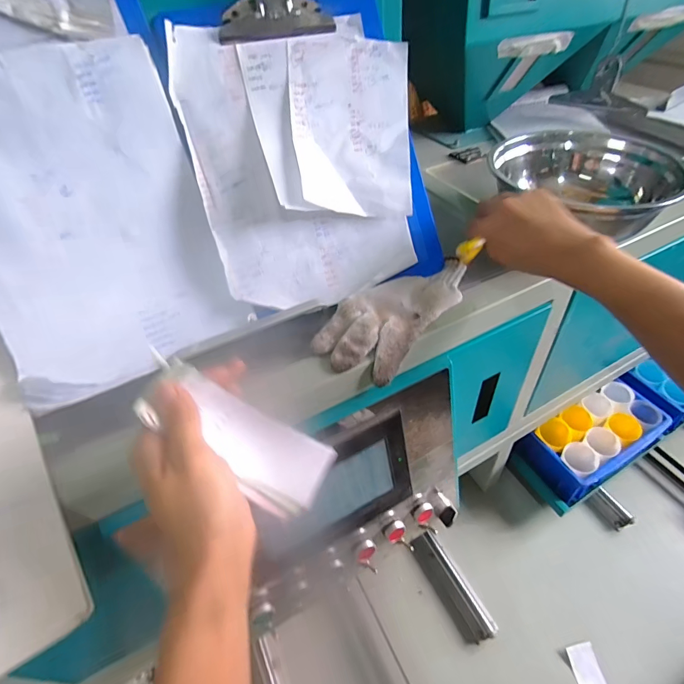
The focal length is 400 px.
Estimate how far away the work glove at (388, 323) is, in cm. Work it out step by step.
Edges: (314, 352), (465, 265)
Real size ≈ 18.8 cm
Size in pixels = √((465 - 314)² + (352 - 265)²) = 174 px
Distance = focal length · real size / size in pixels = 400 · 18.8 / 174 = 43.2 cm
